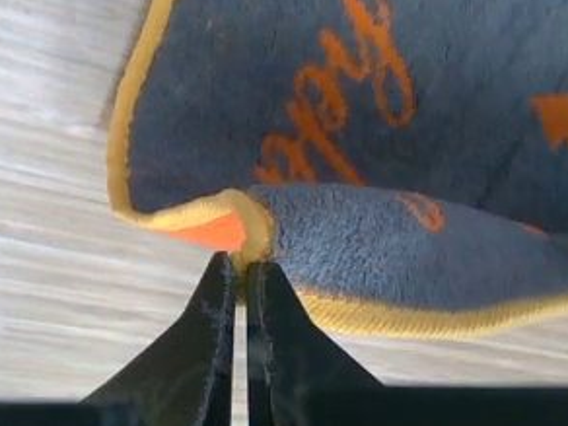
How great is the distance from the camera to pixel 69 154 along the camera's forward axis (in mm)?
243

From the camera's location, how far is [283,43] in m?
0.24

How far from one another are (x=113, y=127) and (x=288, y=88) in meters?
0.06

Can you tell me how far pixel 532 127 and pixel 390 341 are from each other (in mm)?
116

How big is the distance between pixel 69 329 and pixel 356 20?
15.6 cm

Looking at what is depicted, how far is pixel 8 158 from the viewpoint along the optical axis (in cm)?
23.8

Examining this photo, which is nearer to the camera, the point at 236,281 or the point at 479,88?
the point at 236,281

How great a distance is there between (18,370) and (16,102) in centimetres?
11.7

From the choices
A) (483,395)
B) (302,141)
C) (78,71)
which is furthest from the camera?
(302,141)

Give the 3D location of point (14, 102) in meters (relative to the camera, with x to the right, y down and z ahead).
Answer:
(-0.081, -0.034, 0.227)

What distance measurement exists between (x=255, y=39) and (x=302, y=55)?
0.02 m

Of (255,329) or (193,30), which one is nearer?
(255,329)

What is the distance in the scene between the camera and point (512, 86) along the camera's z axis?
0.912 feet

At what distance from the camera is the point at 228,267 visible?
13.7 cm

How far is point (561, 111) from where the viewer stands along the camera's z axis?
0.29 m

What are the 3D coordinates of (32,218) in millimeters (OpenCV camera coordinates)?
(-85, 2, 254)

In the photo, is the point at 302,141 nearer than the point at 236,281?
No

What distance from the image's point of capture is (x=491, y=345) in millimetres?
371

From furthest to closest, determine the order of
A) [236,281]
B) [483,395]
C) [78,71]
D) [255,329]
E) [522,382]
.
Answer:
[522,382] → [78,71] → [236,281] → [255,329] → [483,395]

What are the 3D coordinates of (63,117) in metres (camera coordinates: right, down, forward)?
(-0.069, -0.030, 0.235)

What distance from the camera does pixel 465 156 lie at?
0.29 m

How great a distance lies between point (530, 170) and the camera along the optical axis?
305 millimetres

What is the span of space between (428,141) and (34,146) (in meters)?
0.14
